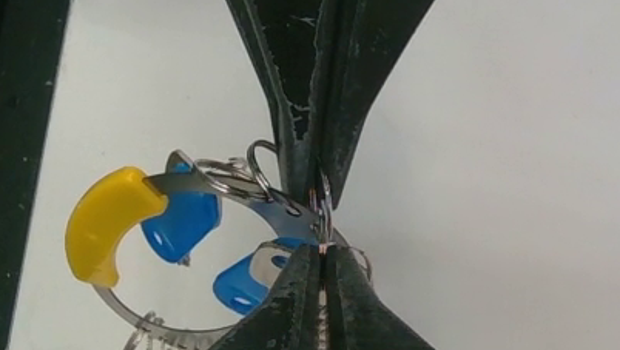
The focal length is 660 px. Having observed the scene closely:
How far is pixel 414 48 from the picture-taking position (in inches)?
21.63

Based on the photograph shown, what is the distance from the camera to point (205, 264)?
387mm

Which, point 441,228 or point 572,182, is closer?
point 441,228

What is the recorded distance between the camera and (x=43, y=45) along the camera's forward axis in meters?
0.404

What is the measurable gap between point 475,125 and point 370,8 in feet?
1.445

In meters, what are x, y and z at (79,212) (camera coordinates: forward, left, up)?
(0.201, 0.069, -0.011)

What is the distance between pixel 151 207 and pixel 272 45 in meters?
0.079

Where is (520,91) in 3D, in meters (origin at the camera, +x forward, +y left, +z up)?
(0.594, -0.191, 0.075)

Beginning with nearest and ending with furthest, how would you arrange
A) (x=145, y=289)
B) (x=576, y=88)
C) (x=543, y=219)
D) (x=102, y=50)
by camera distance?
(x=145, y=289), (x=102, y=50), (x=543, y=219), (x=576, y=88)

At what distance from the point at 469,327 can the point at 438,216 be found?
8.3 cm

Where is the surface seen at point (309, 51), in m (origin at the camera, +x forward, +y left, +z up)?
(0.132, 0.000, 0.024)

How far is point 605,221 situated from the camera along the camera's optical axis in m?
0.577

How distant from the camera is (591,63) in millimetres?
666

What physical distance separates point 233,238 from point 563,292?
0.278 meters

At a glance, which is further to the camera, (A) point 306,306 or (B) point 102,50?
(B) point 102,50

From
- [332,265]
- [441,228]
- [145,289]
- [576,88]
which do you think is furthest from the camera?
[576,88]

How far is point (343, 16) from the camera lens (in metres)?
0.126

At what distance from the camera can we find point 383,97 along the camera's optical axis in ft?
1.675

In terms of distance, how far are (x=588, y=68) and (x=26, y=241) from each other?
1.800 ft

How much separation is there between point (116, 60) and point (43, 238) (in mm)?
124

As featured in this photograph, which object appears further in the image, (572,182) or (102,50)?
(572,182)

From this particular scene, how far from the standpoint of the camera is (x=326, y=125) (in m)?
0.150

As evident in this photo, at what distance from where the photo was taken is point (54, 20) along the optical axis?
0.413 metres
